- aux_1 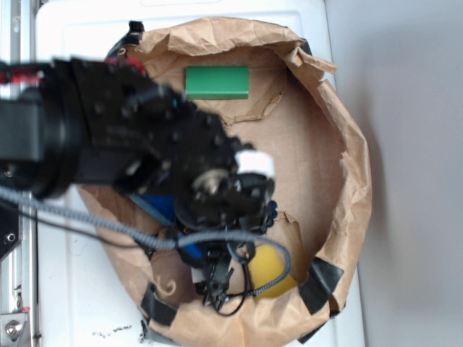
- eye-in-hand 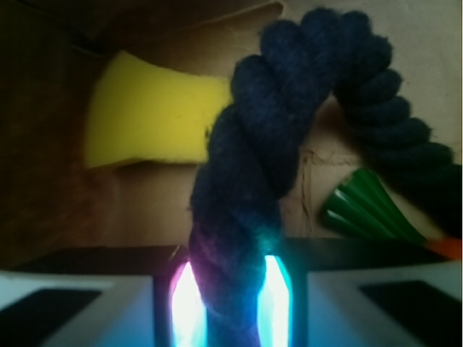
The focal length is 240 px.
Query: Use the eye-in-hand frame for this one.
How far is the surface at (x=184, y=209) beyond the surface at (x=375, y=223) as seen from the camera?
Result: 2.8 cm
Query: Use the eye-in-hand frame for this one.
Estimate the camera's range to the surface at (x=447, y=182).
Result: 6.9 cm
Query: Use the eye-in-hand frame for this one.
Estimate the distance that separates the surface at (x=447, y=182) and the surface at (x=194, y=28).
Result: 11.2 cm
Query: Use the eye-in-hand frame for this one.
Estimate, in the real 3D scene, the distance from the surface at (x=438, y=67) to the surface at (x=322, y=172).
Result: 6.1 cm
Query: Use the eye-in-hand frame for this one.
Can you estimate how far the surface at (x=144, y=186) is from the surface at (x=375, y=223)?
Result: 9.6 cm
